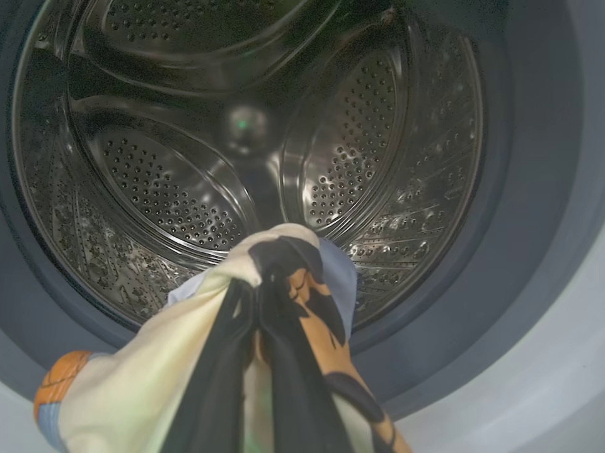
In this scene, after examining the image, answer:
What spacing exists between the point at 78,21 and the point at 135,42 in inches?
2.54

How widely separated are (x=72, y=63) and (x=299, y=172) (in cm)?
34.3

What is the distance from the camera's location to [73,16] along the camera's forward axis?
302 millimetres

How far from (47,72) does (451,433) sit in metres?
0.520

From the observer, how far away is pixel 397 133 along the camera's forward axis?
0.479 metres

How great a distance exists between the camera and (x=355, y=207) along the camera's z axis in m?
0.537

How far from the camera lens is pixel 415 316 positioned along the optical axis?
0.249 m

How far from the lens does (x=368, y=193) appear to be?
0.529m

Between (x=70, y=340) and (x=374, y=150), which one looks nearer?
(x=70, y=340)

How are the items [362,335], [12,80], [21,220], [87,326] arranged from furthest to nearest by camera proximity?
[362,335] > [87,326] > [21,220] > [12,80]

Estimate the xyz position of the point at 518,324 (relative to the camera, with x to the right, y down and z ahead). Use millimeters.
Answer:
(120, 55, 185)

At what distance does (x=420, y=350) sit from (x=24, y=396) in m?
0.243

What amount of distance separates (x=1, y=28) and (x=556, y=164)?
0.246m

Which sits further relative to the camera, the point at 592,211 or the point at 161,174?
the point at 161,174

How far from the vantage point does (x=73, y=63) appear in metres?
0.333

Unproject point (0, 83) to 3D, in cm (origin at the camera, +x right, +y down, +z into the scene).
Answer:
(-13.2, -6.3, 11.3)

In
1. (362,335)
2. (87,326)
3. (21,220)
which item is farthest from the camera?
(362,335)

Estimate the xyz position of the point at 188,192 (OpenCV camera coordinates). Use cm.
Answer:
(-18.2, -5.3, 46.7)

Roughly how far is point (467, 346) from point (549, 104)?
14.2cm

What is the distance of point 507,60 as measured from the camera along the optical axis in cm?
14.3

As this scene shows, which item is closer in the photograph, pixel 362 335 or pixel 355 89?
pixel 362 335

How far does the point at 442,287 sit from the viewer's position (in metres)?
0.240

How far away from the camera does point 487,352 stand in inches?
7.58
